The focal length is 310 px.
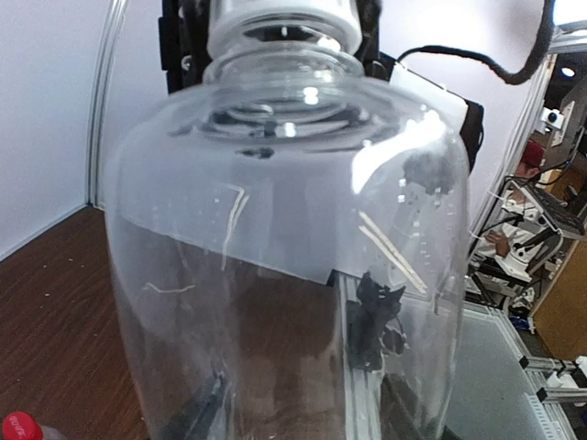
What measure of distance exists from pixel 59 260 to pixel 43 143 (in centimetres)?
26.4

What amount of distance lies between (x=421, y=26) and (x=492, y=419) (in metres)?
0.808

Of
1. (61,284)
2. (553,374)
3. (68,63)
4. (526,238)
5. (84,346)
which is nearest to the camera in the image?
(84,346)

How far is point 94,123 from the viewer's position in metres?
0.647

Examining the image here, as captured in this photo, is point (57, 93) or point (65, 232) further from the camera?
point (65, 232)

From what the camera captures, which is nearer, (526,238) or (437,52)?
(437,52)

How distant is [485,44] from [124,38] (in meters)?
0.856

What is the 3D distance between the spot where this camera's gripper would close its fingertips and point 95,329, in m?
0.461

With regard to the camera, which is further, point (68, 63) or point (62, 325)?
point (68, 63)

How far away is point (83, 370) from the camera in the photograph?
1.078 ft

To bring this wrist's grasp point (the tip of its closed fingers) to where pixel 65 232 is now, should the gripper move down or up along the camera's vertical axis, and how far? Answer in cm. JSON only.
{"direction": "up", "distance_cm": 4.6}

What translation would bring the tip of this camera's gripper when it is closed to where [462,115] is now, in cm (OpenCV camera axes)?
(20.8, -20.0, 25.3)

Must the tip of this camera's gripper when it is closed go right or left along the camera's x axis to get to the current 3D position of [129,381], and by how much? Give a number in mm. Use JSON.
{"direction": "left", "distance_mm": 240}

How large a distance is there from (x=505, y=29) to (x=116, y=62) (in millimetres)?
939

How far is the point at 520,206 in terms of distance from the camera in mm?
644

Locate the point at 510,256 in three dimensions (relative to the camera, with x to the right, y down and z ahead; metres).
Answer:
(0.898, 0.116, 1.119)

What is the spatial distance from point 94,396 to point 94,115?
66.5 centimetres

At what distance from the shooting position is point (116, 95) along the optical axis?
0.639 meters

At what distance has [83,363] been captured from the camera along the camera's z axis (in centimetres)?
33.9

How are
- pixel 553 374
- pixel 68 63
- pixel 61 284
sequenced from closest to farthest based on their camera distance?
pixel 61 284 < pixel 68 63 < pixel 553 374

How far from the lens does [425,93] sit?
0.981ft

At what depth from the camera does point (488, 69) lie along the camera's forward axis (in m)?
0.545

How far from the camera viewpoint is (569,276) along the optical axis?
203.0 cm

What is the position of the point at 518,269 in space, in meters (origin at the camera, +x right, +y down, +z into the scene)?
(0.935, 0.175, 1.099)

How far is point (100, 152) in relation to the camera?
69.9 centimetres

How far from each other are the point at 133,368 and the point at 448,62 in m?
0.811

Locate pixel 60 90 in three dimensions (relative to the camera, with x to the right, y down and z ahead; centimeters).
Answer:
(-53.4, -30.7, 49.1)
